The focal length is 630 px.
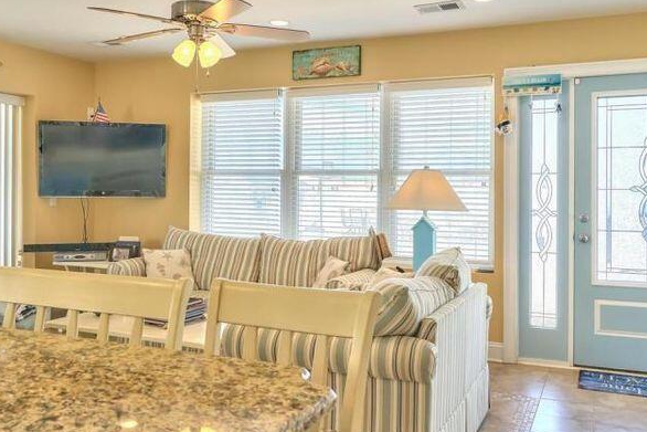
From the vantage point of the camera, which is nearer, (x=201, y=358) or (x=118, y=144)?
(x=201, y=358)

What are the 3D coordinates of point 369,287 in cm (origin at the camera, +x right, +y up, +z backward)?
(20, -31, -280)

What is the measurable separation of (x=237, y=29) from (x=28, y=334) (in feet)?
8.31

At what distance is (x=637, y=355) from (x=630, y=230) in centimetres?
84

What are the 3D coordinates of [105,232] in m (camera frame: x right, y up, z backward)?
(-2.12, -0.16, -6.09)

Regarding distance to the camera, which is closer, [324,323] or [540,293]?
[324,323]

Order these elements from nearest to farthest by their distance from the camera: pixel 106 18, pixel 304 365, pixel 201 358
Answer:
pixel 201 358 → pixel 304 365 → pixel 106 18

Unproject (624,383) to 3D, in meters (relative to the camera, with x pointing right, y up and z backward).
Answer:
(1.94, -1.08, -4.18)

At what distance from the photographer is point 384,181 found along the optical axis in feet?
16.7

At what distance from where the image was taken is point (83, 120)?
232 inches

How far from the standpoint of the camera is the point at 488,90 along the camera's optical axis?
4717mm

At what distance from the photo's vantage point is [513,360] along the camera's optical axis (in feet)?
15.3

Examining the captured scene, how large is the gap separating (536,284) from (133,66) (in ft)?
13.3

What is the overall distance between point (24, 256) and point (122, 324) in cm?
238

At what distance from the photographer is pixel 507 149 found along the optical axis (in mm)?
4641

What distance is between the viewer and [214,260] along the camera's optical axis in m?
4.82

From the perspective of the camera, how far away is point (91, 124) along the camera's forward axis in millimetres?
5446

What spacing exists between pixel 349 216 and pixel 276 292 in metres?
4.04

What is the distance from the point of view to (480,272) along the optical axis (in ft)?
15.7

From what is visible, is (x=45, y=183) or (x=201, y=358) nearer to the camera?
(x=201, y=358)

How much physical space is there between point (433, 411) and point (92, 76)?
16.2ft

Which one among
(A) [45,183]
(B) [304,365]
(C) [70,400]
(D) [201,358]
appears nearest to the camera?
(C) [70,400]

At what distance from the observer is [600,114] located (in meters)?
4.41
